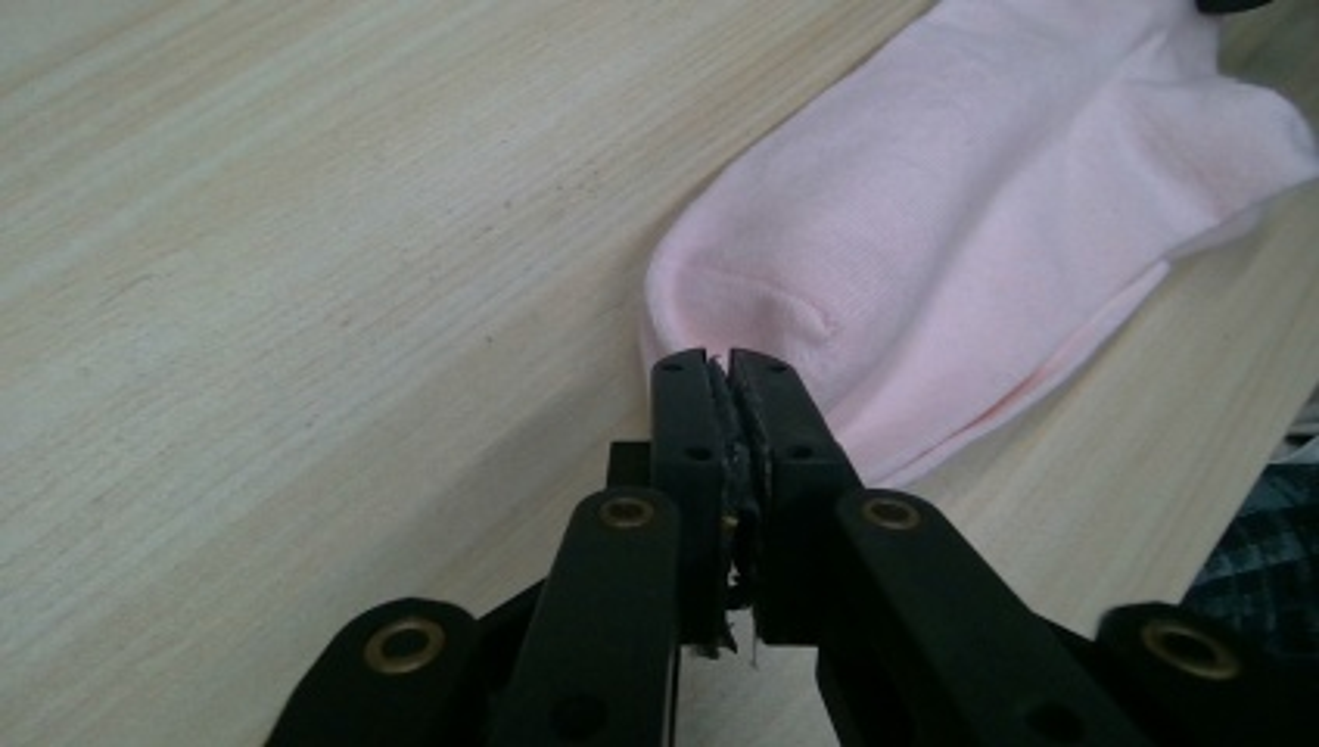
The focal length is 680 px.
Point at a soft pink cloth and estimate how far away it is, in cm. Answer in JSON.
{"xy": [937, 238], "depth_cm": 12.4}
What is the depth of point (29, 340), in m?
0.113
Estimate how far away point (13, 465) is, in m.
0.108
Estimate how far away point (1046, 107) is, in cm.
15.4
